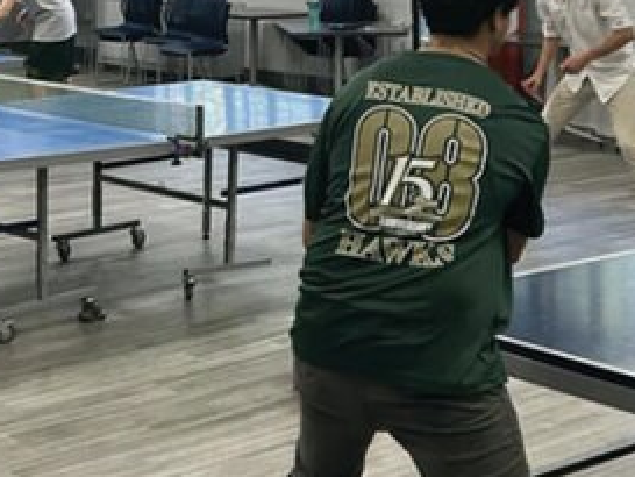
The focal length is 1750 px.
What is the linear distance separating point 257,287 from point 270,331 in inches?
30.0

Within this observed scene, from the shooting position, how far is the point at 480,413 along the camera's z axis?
3.07 m

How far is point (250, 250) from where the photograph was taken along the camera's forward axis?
8297mm

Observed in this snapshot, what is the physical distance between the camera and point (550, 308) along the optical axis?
3996 mm

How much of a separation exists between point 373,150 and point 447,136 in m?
0.15

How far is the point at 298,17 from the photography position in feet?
49.4

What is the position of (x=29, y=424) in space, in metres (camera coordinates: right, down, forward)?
(-0.92, 0.60, 5.61)

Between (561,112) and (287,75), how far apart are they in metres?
6.87

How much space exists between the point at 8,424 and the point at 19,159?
1131 millimetres

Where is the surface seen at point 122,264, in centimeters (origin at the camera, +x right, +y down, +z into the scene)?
(-89, 12, 796)

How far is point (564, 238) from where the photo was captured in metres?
8.73

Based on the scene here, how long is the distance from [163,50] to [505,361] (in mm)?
11496

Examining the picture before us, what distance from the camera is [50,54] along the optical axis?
9.74 m

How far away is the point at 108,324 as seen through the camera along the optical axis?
6.91m

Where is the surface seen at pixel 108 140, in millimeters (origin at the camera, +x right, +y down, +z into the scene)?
(-812, -378, 6761)

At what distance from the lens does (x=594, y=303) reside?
160 inches

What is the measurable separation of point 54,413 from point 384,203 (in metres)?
2.90

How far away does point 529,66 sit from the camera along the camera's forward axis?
41.2 ft
